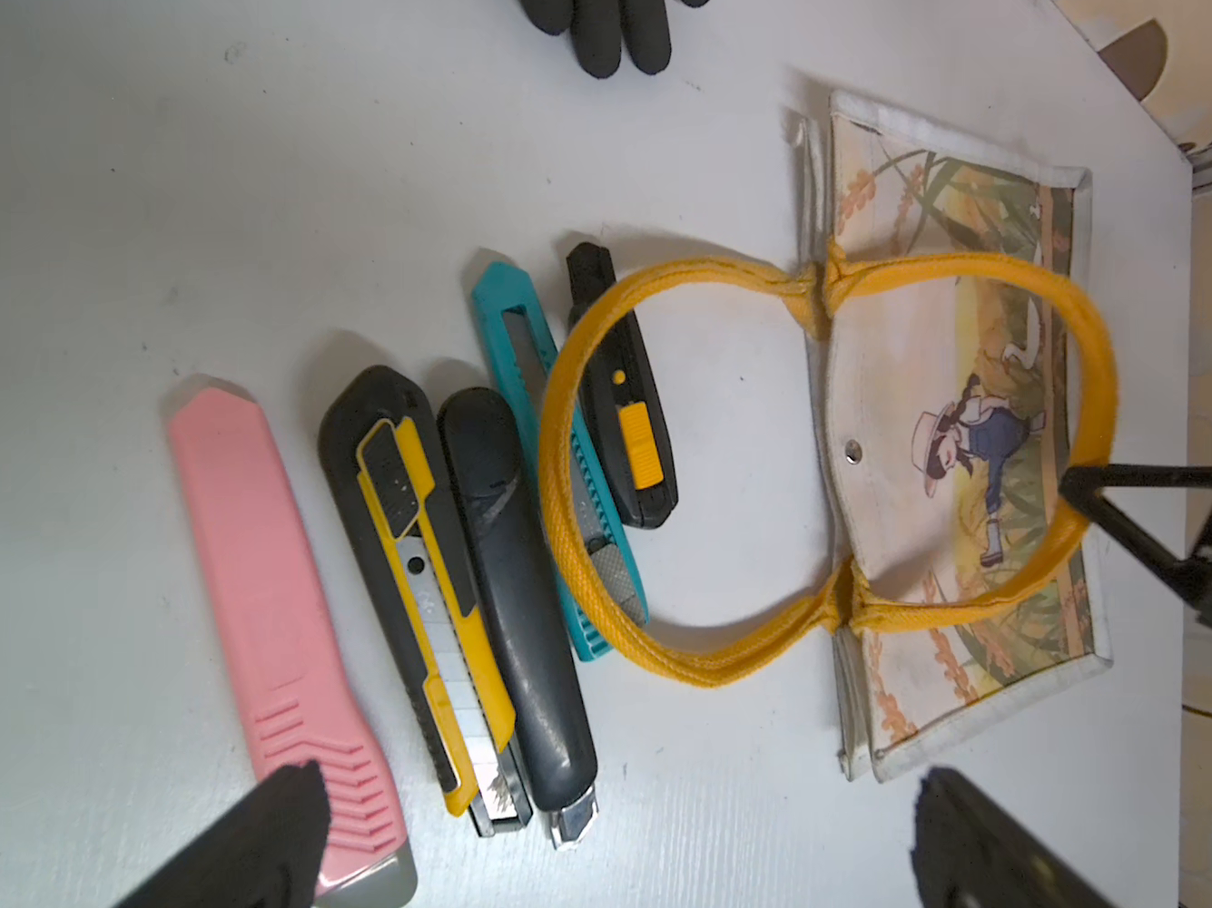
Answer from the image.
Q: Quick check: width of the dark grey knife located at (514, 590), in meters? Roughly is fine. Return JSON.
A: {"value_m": 0.03}
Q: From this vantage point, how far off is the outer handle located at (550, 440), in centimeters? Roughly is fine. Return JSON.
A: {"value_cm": 22}
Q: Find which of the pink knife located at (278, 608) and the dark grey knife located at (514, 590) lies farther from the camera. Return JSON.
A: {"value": "dark grey knife"}
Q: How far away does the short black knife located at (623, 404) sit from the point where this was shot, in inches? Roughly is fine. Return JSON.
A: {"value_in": 9}
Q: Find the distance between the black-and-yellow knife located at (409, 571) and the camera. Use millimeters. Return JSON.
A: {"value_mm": 192}
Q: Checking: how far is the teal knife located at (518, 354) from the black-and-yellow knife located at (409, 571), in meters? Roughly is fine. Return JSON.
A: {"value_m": 0.08}
